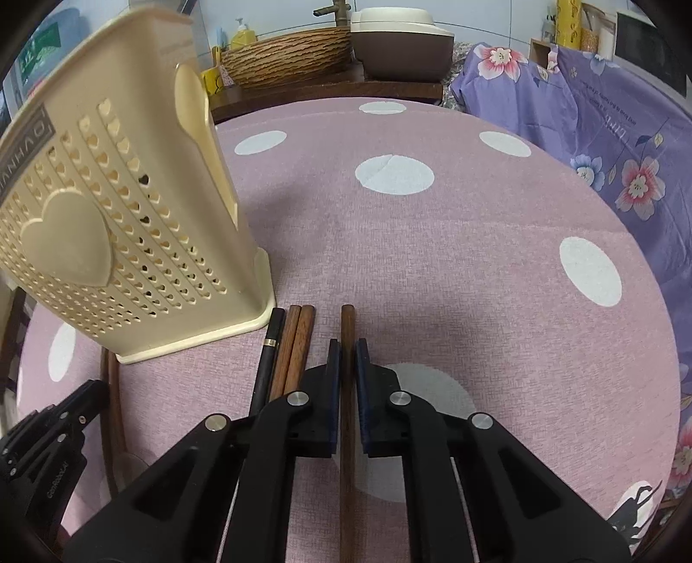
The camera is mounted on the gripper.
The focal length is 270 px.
The surface at 250,201 and the surface at 419,350 are 0.184 m apart.
The surface at 319,388 sits 0.089 m from the camera.
In this image, the depth of the surface at 428,223 is roughly 0.179 m.
In terms of distance to the camera, between the surface at 360,119 and the surface at 540,258 the larger belongs to the surface at 360,119.
The surface at 388,122 appears at a camera distance of 0.296 m.
The surface at 419,350 lies at roughly 0.127 m from the camera.
